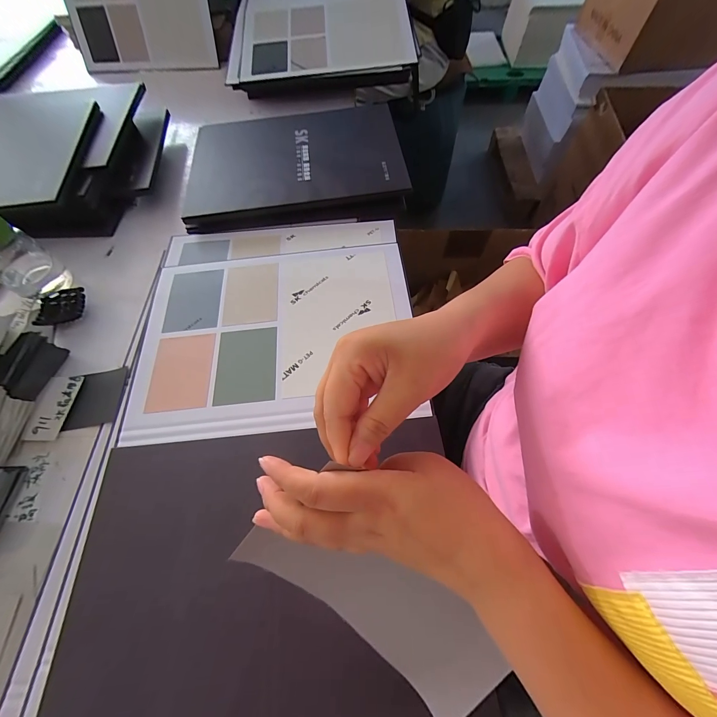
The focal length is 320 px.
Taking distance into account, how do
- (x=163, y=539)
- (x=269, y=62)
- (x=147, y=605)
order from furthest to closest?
(x=269, y=62) > (x=163, y=539) > (x=147, y=605)

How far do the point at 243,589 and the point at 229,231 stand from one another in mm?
527

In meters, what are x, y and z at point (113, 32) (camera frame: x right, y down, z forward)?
(-0.728, -0.968, 0.940)

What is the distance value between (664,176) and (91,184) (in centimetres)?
78.0

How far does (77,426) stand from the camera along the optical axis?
1.351 ft

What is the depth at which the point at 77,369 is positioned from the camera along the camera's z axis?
456 millimetres

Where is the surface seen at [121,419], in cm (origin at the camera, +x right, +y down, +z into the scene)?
(-29.7, 7.7, 39.8)

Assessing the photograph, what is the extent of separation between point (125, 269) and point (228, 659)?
587 mm

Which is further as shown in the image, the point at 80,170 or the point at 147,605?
the point at 80,170

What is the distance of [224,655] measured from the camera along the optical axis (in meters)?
0.286

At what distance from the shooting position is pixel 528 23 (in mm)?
1823

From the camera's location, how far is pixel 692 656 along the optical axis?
5.48 inches

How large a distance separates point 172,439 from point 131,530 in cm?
9.7

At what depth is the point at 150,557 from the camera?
32.3 centimetres

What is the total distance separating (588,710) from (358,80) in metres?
0.968

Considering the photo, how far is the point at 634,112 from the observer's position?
1.151m

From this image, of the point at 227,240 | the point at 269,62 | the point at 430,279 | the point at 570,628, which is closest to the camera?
the point at 570,628

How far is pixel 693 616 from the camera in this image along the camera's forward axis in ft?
0.455

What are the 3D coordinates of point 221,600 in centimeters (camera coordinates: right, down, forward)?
(-13.4, 23.7, 30.9)

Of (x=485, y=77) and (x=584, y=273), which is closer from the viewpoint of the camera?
(x=584, y=273)

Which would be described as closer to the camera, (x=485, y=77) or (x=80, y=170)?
(x=80, y=170)

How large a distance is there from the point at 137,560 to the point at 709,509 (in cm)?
44.0

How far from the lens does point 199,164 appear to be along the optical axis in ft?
2.055
